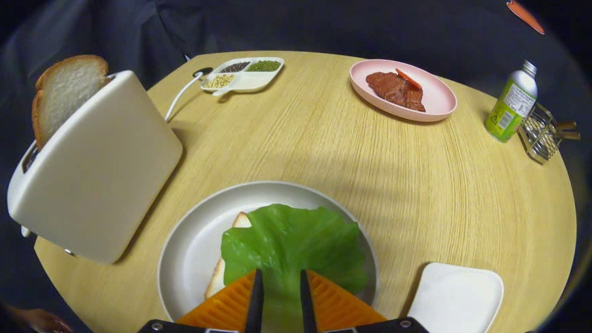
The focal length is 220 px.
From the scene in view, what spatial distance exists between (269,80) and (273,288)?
37.7 centimetres

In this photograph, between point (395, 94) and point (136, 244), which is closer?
point (136, 244)

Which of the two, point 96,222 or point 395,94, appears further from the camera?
point 395,94

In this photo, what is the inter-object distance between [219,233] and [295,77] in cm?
35.8

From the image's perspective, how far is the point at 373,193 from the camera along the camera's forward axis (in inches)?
9.25

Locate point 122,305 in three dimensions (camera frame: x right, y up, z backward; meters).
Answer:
(-0.211, -0.191, -0.155)

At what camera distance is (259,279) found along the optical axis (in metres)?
0.12

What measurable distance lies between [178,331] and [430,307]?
19.9 cm

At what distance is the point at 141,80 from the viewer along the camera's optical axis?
0.68 meters

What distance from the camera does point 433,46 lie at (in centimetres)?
40.4

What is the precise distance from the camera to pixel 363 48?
0.52 metres

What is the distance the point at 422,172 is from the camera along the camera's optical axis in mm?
246

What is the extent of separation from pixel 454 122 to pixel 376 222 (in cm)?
26.1

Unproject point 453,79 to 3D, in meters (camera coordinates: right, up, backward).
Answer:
(0.431, 0.282, -0.449)

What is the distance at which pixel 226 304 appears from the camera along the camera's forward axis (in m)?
0.09

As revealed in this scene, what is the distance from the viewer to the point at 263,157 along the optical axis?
28.2 centimetres

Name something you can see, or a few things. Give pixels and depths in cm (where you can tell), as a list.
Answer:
- green bottle (511, 103)
- small wire rack (541, 133)
- round off-white plate (188, 250): 18.9 cm
- round light-wood table (385, 182): 24.3 cm
- bare white square tray (456, 304)
- white toaster (95, 168): 14.7 cm

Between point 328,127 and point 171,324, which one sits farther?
point 328,127
